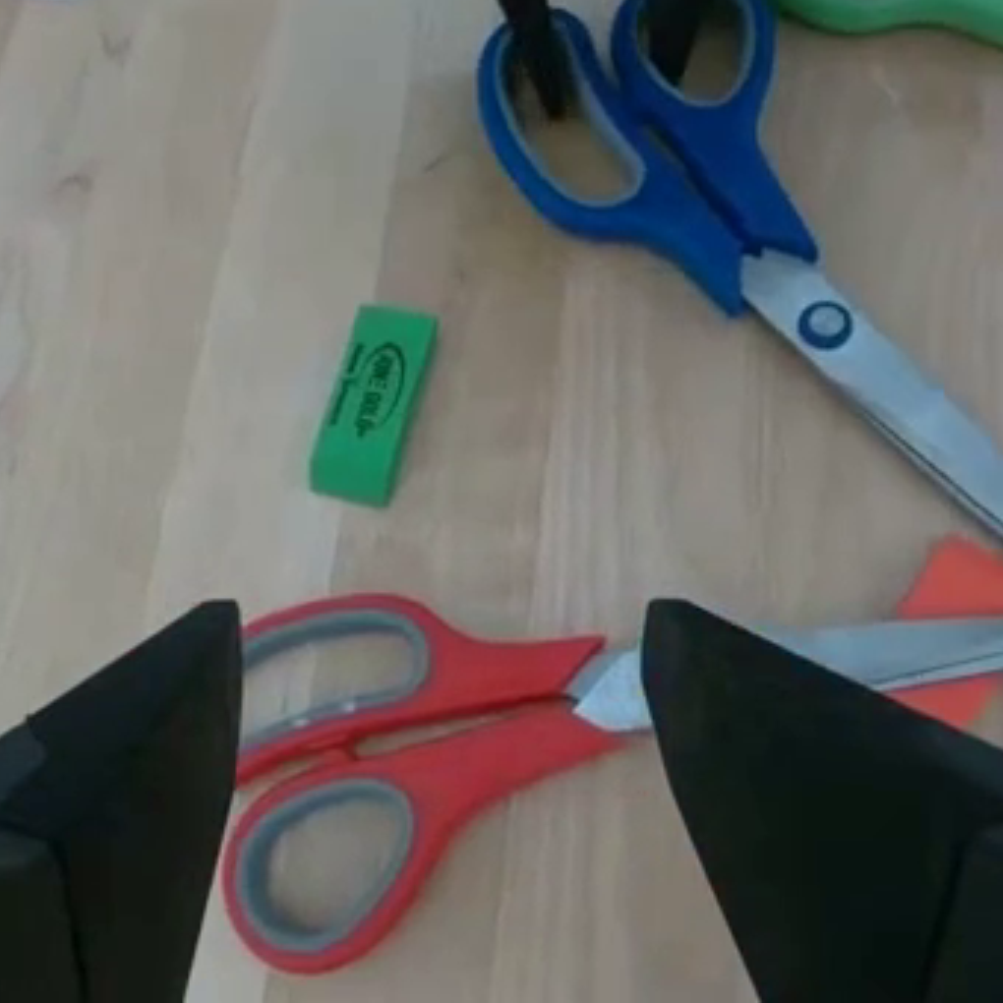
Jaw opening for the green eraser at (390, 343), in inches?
0.8 inches

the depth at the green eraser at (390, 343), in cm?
23.4 centimeters

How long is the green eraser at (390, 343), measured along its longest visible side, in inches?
1.9 inches

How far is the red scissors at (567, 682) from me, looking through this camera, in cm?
19.9 centimeters

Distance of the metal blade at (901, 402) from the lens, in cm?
20.0 centimeters

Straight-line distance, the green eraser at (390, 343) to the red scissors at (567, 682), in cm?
9.1 centimeters

